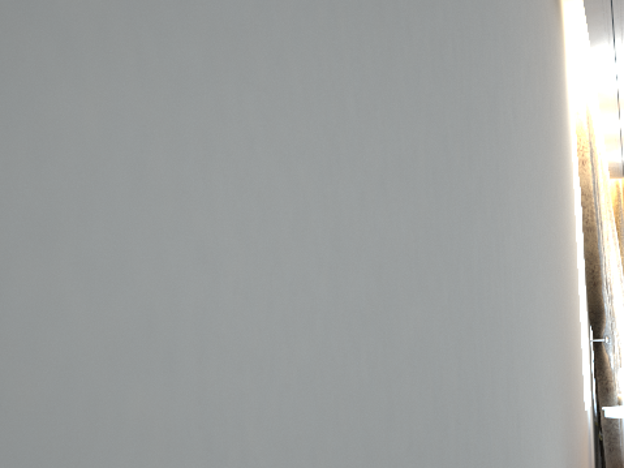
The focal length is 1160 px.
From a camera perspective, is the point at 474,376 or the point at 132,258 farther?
the point at 474,376

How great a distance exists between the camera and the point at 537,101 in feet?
22.4

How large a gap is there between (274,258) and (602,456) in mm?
11680

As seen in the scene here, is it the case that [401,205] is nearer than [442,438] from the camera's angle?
Yes

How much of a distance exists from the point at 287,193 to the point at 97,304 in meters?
0.66

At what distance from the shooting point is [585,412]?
10.8 m

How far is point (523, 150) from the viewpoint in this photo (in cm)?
569

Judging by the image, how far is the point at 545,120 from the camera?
24.3 ft

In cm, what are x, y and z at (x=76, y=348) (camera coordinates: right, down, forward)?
(-21, 10, 102)

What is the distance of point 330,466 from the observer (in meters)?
1.85

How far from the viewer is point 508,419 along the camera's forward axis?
174 inches

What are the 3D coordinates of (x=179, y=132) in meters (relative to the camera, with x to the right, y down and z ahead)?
(-0.15, -0.11, 1.29)

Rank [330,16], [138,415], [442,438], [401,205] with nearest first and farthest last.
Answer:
1. [138,415]
2. [330,16]
3. [401,205]
4. [442,438]

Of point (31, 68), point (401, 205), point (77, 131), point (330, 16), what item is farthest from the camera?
point (401, 205)

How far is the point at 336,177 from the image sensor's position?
199 cm

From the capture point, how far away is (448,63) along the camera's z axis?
338cm

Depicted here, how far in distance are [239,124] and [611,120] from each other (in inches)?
514

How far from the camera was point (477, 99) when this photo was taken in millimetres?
4008

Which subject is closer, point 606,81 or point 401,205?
point 401,205

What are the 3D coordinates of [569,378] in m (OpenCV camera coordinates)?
(1.90, 1.07, 8.60)

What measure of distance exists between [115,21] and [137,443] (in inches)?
16.5

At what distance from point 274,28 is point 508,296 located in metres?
3.16

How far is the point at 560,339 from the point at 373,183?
19.0ft
